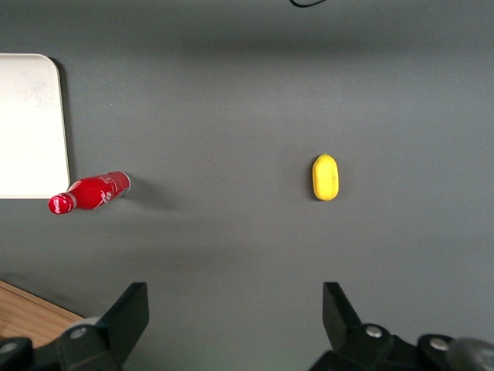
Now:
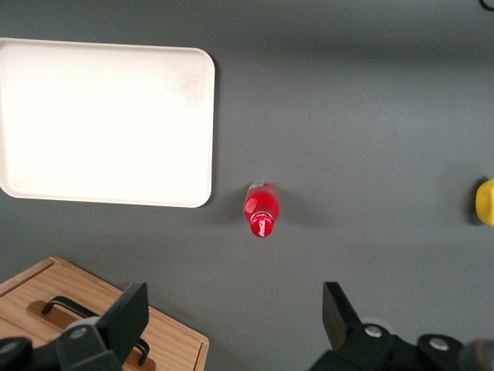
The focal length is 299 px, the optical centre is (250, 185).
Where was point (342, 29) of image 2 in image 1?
[171, 30]
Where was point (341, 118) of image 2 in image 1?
[180, 110]
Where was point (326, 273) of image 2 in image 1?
[185, 253]
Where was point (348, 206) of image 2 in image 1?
[197, 190]
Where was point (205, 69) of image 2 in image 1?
[50, 72]
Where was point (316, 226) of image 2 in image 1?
[171, 210]
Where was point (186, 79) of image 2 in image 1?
[36, 82]
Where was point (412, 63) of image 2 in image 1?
[238, 57]
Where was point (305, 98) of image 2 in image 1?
[145, 94]
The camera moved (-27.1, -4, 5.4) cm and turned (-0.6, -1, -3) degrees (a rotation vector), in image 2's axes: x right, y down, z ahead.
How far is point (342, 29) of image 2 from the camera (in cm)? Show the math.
Match in image 1: (171, 30)
Lens distortion: small
Corrected for the turn = (171, 30) rotated by (0.6, 1, 3) degrees = (184, 23)
Shift in x = 184 − 342 = -158 px
Pixels from centre = 184 − 250 = -66 px
Depth = (focal length × move right − pixels from centre × move ahead) ÷ shift = (299 × (-27.1) − (-66) × 5.4) ÷ (-158) = (-8102.9 − (-356.4)) ÷ (-158) = -7746.5 ÷ (-158) = 49.0 cm
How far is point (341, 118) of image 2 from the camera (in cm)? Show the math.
Match in image 1: (180, 110)
Lens distortion: small
Corrected for the turn = (180, 110) rotated by (0.6, 1, 3) degrees = (189, 104)
Shift in x = 189 − 341 = -152 px
Pixels from centre = 189 − 250 = -61 px
Depth = (focal length × move right − pixels from centre × move ahead) ÷ shift = (299 × (-27.1) − (-61) × 5.4) ÷ (-152) = (-8102.9 − (-329.4)) ÷ (-152) = -7773.5 ÷ (-152) = 51.1 cm
